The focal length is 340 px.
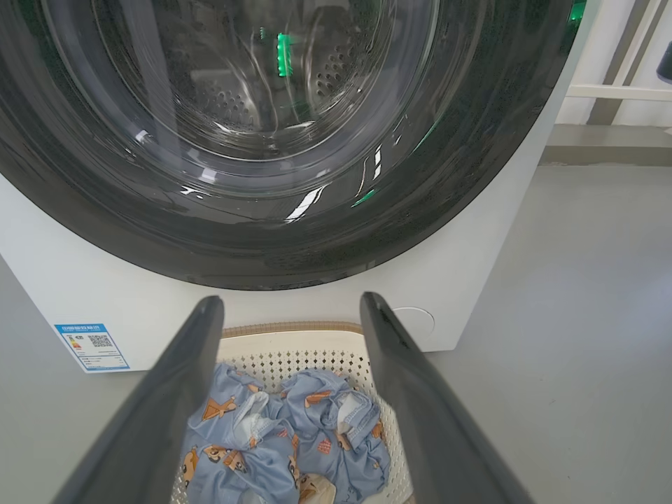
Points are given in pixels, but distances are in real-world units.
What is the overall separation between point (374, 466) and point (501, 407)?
0.739 feet

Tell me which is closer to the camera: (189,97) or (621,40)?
(189,97)

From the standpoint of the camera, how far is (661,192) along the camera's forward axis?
1120mm

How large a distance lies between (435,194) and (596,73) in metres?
1.335

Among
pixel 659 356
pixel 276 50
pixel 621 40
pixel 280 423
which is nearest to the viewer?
pixel 276 50

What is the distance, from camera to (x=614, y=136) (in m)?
1.328

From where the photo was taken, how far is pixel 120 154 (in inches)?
11.81

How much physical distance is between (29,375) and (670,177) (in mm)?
1832

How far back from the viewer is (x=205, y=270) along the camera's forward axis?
0.354 meters

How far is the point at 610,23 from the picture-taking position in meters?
1.138

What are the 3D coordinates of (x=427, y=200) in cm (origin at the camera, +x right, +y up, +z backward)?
(8.4, 4.8, -33.0)

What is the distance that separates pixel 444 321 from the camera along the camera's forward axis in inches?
20.67

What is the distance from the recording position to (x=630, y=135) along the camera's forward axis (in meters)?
1.354

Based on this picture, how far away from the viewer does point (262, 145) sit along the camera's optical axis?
1.179 ft

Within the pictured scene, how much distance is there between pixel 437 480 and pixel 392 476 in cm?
40.3

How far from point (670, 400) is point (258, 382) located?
2.035ft

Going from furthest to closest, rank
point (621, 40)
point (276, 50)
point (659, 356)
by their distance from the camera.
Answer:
1. point (621, 40)
2. point (659, 356)
3. point (276, 50)

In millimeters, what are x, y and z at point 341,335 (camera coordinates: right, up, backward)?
(7, -111, -464)

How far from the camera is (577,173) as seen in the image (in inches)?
47.49

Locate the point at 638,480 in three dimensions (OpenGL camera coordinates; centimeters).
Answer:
(38.3, -29.0, -45.5)

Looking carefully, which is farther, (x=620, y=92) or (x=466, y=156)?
(x=620, y=92)

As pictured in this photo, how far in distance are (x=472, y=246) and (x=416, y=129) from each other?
187 mm

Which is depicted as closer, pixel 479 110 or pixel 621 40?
pixel 479 110
